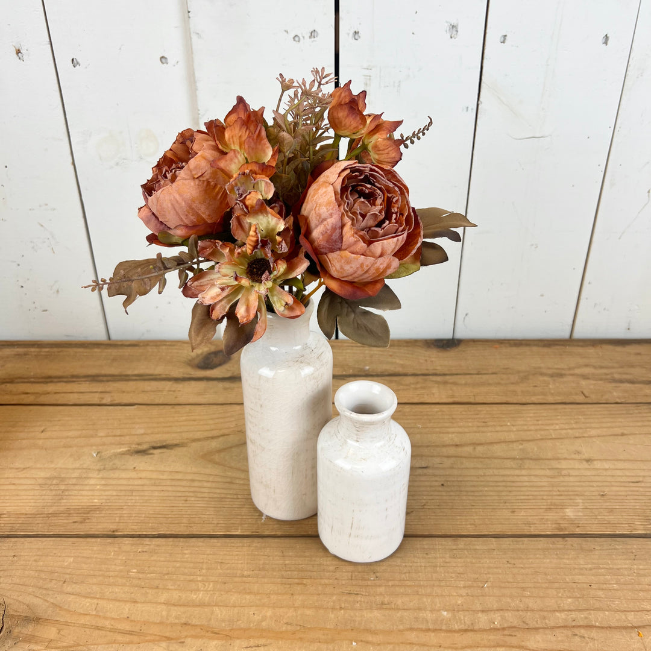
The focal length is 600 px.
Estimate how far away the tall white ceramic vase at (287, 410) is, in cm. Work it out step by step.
Endpoints: (285, 318), (285, 519)
True size: about 20.7 cm
Size in the image = 519 - 318 = 201 px
Depth = focal length * true size / size in the image = 600 * 20.7 / 201 = 61.8 cm
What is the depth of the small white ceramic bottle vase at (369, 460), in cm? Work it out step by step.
Endpoints: (363, 380), (363, 563)
True size: about 18.0 cm
Size in the image = 563 - 380 = 183 px
Depth = focal length * true size / size in the image = 600 * 18.0 / 183 = 59.0 cm
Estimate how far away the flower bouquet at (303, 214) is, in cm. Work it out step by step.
Endpoints: (347, 82), (195, 348)
True size: about 24.5 cm
Size in the image = sqrt((347 - 195)^2 + (348 - 82)^2) = 306 px
Depth = focal length * true size / size in the image = 600 * 24.5 / 306 = 48.0 cm
